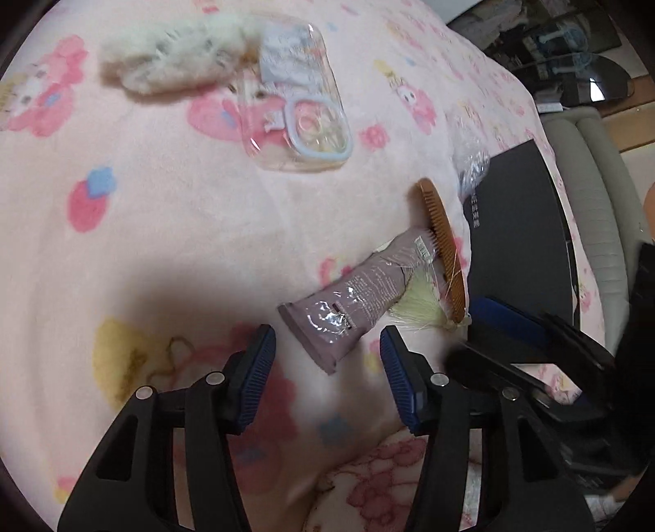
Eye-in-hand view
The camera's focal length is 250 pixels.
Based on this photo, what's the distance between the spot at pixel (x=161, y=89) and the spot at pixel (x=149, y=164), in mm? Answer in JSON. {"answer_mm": 45}
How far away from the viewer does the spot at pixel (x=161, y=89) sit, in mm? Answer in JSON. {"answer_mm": 85}
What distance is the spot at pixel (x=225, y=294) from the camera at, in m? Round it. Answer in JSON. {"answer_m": 0.10}
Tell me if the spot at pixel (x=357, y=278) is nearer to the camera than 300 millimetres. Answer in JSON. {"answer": true}
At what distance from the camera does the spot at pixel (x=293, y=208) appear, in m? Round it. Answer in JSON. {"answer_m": 0.13}
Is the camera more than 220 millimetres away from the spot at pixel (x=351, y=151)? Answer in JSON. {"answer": false}
